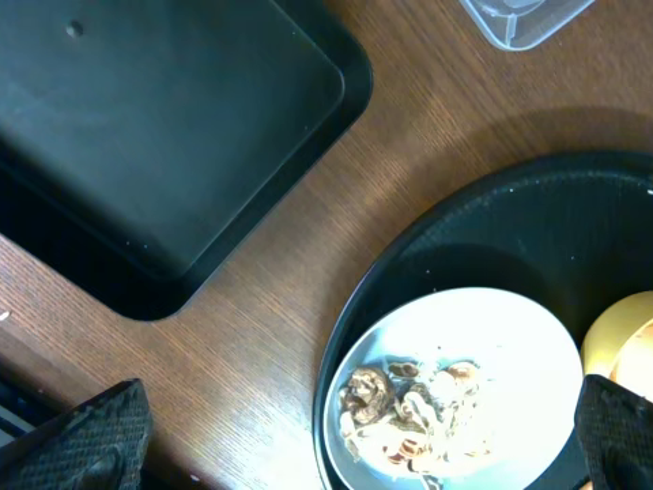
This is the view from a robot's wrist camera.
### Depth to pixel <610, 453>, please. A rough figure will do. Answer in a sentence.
The depth is 3 inches.

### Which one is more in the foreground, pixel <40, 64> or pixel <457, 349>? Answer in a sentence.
Pixel <40, 64> is closest.

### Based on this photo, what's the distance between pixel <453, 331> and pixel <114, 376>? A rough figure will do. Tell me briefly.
Around 9 inches.

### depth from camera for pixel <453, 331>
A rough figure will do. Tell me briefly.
12 inches, roughly.

